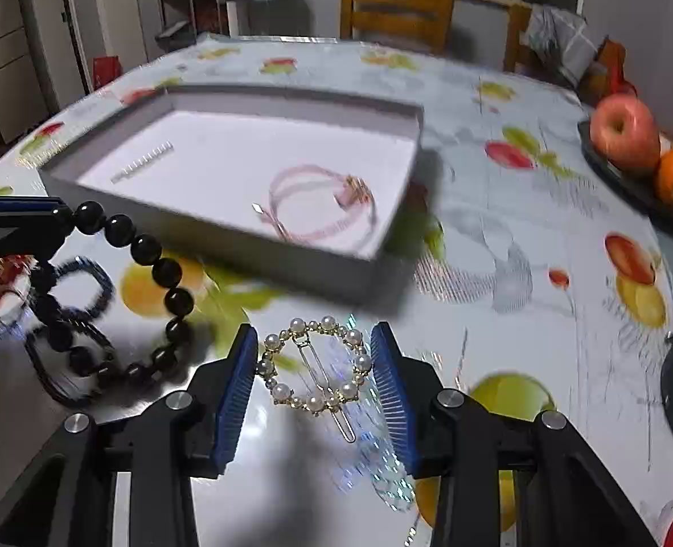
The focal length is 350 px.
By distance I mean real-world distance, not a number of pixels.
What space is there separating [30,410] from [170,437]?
0.472 ft

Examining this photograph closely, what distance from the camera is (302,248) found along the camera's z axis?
160 millimetres

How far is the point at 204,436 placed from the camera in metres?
0.070

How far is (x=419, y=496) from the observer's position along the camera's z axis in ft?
0.392

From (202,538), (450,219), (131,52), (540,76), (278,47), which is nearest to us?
(202,538)

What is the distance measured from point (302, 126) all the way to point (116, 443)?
12.00 inches

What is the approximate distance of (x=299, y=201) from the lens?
9.23 inches

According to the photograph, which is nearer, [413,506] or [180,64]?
[413,506]

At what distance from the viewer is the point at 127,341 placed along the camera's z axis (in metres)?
0.159

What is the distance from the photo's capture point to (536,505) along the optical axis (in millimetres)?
53

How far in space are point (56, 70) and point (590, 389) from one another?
12.334 ft

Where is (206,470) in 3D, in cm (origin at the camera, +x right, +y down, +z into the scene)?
(-2.8, 4.4, 6.5)

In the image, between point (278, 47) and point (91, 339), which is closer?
point (91, 339)

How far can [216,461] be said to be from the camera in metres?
0.065

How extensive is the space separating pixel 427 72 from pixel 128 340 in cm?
52.3

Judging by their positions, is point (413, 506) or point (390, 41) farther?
point (390, 41)

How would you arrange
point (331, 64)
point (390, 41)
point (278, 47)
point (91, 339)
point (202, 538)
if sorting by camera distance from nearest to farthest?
point (202, 538)
point (91, 339)
point (331, 64)
point (278, 47)
point (390, 41)

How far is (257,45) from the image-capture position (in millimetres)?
561

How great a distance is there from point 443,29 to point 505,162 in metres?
0.942

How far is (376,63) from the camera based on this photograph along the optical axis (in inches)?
18.93

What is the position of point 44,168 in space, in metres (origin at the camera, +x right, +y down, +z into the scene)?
(-0.255, -0.087, 0.218)

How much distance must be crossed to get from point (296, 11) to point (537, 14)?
0.951 m

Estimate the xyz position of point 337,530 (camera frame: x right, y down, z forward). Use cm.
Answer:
(0.3, 10.1, 11.0)
